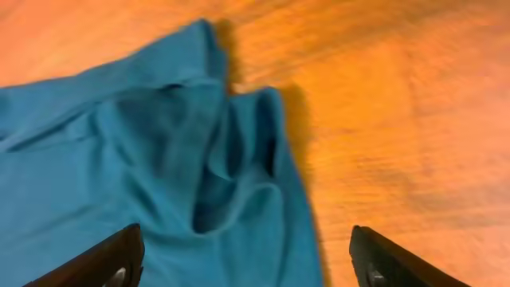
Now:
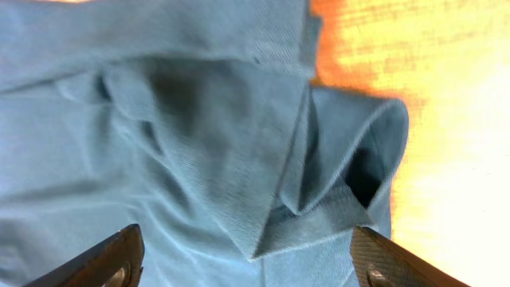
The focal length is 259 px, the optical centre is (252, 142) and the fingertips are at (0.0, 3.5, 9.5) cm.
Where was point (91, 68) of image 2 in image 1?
[88, 108]
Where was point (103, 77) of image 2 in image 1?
[95, 115]
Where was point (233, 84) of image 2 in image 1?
[175, 102]
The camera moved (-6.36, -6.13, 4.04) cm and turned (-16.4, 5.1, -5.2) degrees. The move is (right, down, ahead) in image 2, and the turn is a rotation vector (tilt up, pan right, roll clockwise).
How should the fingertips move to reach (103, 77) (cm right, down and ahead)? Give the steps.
Same point in image 1: (95, 115)
Lens distortion: small
Without the rotation = (95, 115) rotated by (16.4, -5.1, 5.2) degrees = (53, 13)
Parallax in y = 13 − 77 = -64 px
Pixels from centre = 13 − 142 = -129 px
Depth = (focal length × move down − pixels from centre × move ahead) / parallax = (259 × (-6.13) − (-129) × 4.04) / (-64) = (-1587.67 − (-521.16)) / (-64) = -1066.51 / (-64) = 16.7 cm
Right of the camera = (x − centre x) × depth / focal length = (103 − 252) × 16.7 / 259 = -9.6 cm
Down from the camera = (y − centre y) × depth / focal length = (77 − 142) × 16.7 / 259 = -4.2 cm
From the fingertips = (right, down, depth) − fingertips = (-9.6, -4.2, 16.7) − (0.0, 3.5, 9.5) = (-9.6, -7.7, 7.2) cm
Between the fingers? no
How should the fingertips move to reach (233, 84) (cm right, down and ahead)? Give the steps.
Same point in image 1: (175, 102)
Lens distortion: small
Without the rotation = (175, 102) rotated by (16.4, -5.1, 5.2) degrees = (148, 8)
Parallax in x = 148 − 233 = -85 px
Pixels from centre = 148 − 252 = -104 px
Depth = (focal length × move right − pixels from centre × move ahead) / parallax = (259 × (-6.36) − (-104) × 4.04) / (-85) = (-1647.24 − (-420.16)) / (-85) = -1227.08 / (-85) = 14.4 cm
Right of the camera = (x − centre x) × depth / focal length = (233 − 252) × 14.4 / 259 = -1.1 cm
Down from the camera = (y − centre y) × depth / focal length = (84 − 142) × 14.4 / 259 = -3.2 cm
From the fingertips = (right, down, depth) − fingertips = (-1.1, -3.2, 14.4) − (0.0, 3.5, 9.5) = (-1.1, -6.7, 4.9) cm
Between the fingers? no
